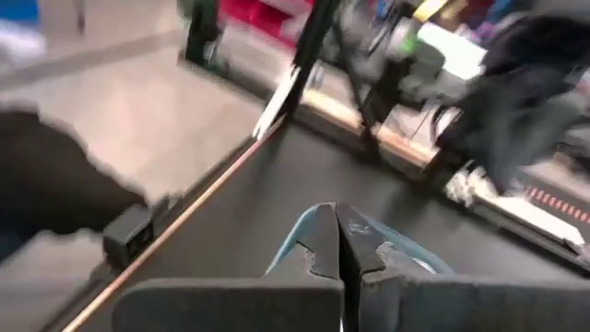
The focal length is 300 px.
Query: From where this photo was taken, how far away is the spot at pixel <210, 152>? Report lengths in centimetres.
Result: 169.4 cm.
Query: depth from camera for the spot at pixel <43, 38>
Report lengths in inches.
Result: 74.7 in.
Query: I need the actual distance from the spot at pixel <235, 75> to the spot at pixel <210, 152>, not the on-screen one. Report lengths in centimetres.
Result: 103.8 cm.
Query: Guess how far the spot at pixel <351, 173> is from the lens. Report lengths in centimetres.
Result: 59.0 cm.
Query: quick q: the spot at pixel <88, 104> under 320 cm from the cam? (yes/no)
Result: Yes.
